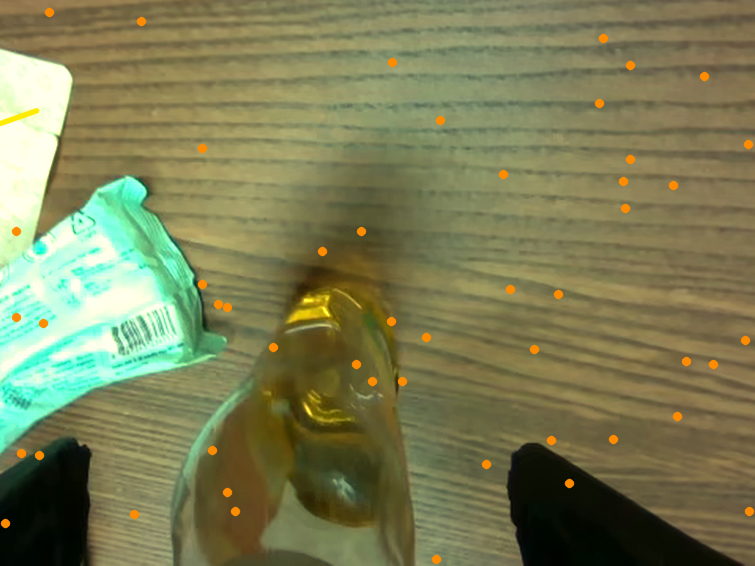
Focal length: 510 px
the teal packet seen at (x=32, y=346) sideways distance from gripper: 0.107 meters to the left
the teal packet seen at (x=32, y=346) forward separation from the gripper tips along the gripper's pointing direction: 0.093 meters
